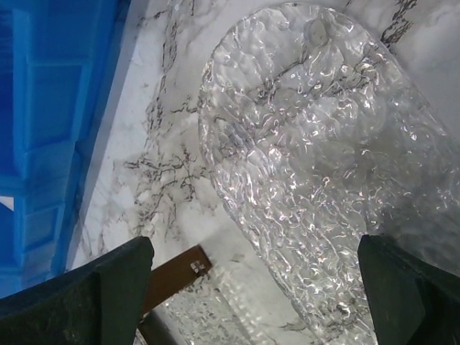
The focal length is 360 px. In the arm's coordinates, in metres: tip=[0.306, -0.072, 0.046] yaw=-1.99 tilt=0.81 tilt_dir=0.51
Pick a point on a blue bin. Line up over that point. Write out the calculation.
Blue bin: pixel (47, 26)
Where the gripper would land: (301, 213)
Gap right in the image ≈ -0.109 m
Gap up in the image ≈ 0.083 m
Image right, in the arm's axes = (cos(yaw), sin(yaw)) = (cos(-1.99), sin(-1.99)) = (-0.407, -0.913)
Image up, in the arm's axes = (-sin(yaw), cos(yaw)) = (0.913, -0.407)
Move = gap right × image right + gap up × image up = -0.109 × (-0.407, -0.913) + 0.083 × (0.913, -0.407) = (0.120, 0.066) m
New position = tip + move = (0.306, -0.072) + (0.120, 0.066) = (0.426, -0.006) m
Length of the move = √(0.120² + 0.066²) = 0.137 m
Lined up already (within 0.02 m)? 0.137 ≥ 0.02, so no
